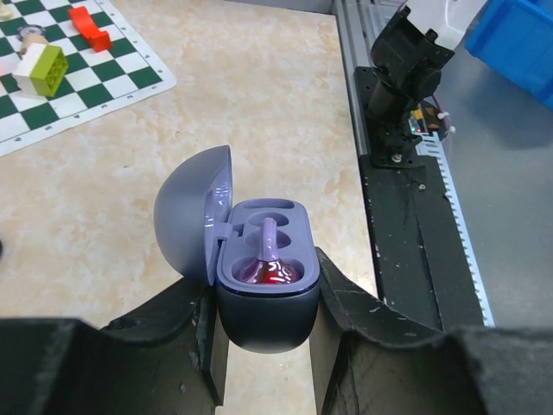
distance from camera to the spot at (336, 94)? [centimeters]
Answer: Looks like 58.2 cm.
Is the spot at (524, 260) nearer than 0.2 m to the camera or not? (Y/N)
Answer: N
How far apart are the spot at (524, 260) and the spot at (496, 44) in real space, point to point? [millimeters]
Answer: Best guess: 389 mm.
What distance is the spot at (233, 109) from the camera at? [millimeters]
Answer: The spot at (233, 109) sits about 531 mm away.
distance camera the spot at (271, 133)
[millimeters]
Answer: The camera is 520 mm from the spot at (271, 133).
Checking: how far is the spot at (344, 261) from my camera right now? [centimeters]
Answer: Somewhere near 44.0 cm.
